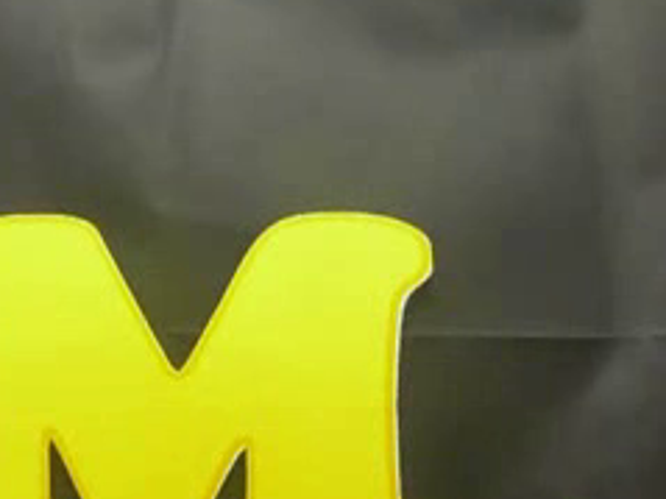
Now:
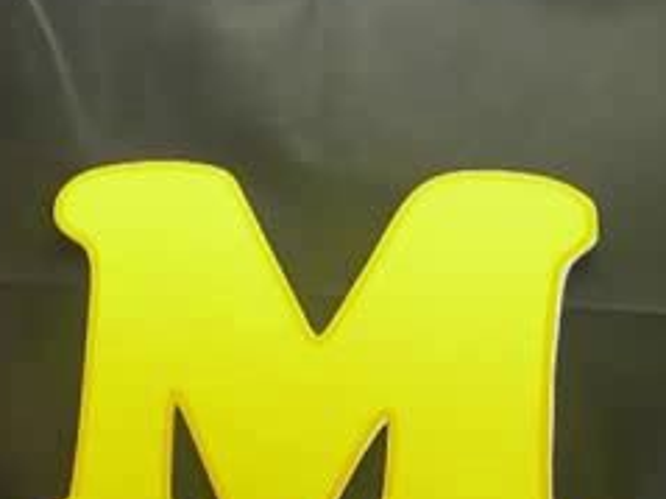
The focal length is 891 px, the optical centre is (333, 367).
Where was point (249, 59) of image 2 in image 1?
[108, 112]
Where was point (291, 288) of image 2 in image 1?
[151, 328]
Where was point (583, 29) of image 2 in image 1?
[419, 73]
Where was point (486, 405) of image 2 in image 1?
[336, 428]
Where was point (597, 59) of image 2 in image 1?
[432, 102]
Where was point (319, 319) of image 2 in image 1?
[177, 355]
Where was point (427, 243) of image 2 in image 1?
[275, 282]
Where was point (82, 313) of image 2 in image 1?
out of view
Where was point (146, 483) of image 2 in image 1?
out of view
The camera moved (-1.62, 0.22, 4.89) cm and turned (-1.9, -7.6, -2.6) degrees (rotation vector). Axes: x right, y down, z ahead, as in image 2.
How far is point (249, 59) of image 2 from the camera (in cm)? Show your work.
In image 1: (108, 112)
Lens distortion: too large to triangulate
Estimated depth: about 60.6 cm
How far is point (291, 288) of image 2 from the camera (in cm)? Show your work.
In image 1: (151, 328)
Lens distortion: too large to triangulate
Estimated depth: about 58.6 cm
